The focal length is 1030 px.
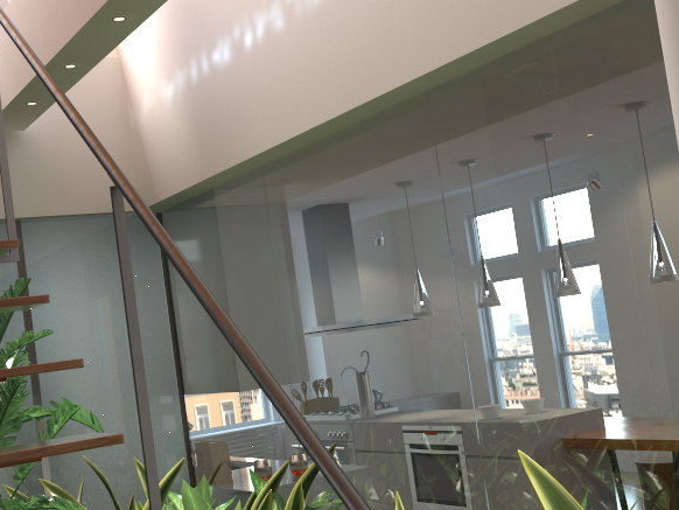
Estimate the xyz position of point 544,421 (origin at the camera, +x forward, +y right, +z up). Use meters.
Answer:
(3.17, 0.62, -0.51)

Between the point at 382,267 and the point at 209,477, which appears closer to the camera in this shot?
the point at 382,267

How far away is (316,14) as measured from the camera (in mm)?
3786

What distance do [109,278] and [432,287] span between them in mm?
2309

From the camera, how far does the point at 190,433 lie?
5.38 metres

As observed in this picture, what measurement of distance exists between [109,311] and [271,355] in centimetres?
115

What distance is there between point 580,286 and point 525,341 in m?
0.29

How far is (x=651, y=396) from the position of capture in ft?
9.24

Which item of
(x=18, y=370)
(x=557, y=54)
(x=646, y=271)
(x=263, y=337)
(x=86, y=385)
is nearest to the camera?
(x=18, y=370)

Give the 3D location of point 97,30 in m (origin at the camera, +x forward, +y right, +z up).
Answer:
(3.75, -0.88, 0.82)

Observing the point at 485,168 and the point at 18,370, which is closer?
the point at 18,370

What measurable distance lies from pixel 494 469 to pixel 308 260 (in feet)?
4.16

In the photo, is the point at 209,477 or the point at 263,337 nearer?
the point at 263,337

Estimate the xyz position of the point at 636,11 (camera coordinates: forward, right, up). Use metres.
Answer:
(2.77, 0.78, 0.64)

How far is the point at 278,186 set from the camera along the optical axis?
4412mm

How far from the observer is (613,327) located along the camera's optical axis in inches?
115

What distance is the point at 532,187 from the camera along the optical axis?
10.3ft

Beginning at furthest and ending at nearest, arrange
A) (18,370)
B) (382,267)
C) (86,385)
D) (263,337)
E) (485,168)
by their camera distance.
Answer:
(86,385) → (263,337) → (382,267) → (485,168) → (18,370)

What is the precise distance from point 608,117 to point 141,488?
3.35 meters

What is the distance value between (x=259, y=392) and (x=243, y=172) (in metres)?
1.00

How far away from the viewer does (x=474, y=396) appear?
3.43m

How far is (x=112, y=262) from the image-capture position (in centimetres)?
534

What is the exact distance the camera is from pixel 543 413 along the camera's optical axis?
10.4ft
